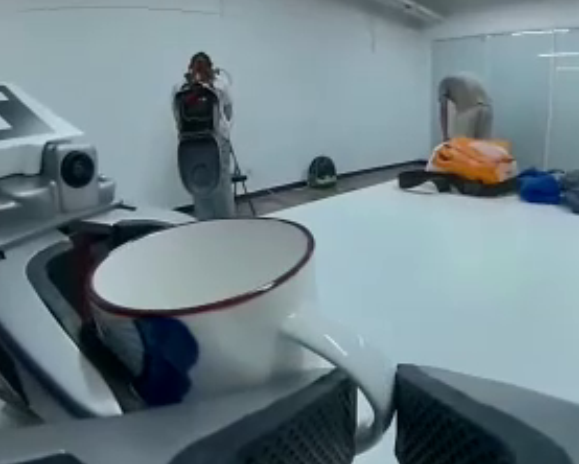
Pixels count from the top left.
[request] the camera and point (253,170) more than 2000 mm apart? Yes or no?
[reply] Yes.
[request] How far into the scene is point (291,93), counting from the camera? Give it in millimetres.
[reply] 4148 mm.
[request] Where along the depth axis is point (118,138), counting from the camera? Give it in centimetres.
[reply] 329.5 cm.
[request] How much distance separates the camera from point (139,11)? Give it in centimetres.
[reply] 297.3 cm.
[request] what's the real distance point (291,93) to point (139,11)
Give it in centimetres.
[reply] 210.9 cm.
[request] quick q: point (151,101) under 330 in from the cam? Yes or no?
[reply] Yes.
